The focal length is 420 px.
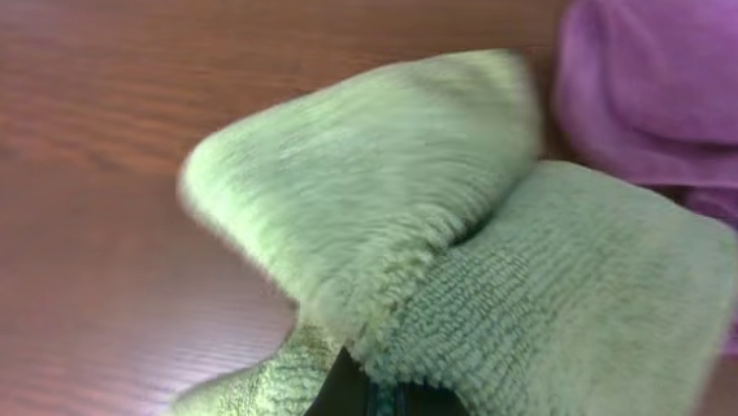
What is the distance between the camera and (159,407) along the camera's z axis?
0.998 ft

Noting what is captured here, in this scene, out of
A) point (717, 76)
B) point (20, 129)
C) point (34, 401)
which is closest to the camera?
point (717, 76)

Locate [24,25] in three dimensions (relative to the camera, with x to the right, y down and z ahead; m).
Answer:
(-0.289, -0.154, 0.354)

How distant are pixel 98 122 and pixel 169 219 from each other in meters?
0.10

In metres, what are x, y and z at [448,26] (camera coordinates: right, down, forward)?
(0.064, -0.144, 0.328)

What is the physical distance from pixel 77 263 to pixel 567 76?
1.282 ft

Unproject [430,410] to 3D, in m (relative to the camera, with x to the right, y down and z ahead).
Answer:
(0.009, 0.028, 0.058)

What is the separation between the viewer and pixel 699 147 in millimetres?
276

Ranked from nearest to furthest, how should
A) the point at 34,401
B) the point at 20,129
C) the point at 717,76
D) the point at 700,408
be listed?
the point at 700,408 → the point at 717,76 → the point at 34,401 → the point at 20,129

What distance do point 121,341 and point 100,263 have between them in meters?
0.06

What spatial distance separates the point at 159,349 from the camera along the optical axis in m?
0.31

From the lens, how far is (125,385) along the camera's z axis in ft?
1.01

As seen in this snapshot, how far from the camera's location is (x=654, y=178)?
10.61 inches

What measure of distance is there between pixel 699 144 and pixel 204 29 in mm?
379

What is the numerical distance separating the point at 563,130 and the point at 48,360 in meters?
0.41

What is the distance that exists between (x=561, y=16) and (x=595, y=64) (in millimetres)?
53

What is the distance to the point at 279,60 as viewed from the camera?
334mm

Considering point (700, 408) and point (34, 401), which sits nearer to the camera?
point (700, 408)

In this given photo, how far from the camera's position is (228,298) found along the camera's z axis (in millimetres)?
312

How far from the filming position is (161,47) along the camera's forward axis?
343 mm

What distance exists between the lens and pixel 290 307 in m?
0.31

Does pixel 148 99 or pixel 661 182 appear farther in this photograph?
pixel 148 99

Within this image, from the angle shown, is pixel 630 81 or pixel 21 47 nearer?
pixel 630 81
